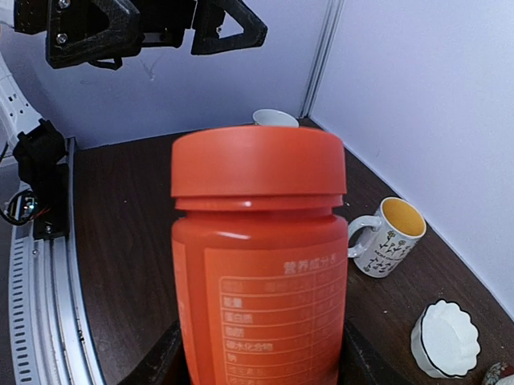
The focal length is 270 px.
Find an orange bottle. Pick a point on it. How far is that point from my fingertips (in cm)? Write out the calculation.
Where the fingertips would meet: pixel (265, 336), depth ≈ 9.2 cm
Orange bottle: pixel (261, 242), depth ≈ 5.6 cm
Ahead = object depth − fingertip depth = 5.6 − 9.2 = -3.6 cm
Right of the fingertips ≈ -0.2 cm
Down from the fingertips ≈ -4.4 cm
Straight-line distance = √(ahead² + right² + down²) = √((-3.6)² + (-0.2)² + (-4.4)²) = 5.7 cm
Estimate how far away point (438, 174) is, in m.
0.558
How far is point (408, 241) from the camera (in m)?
0.358
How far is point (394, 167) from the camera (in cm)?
66.7
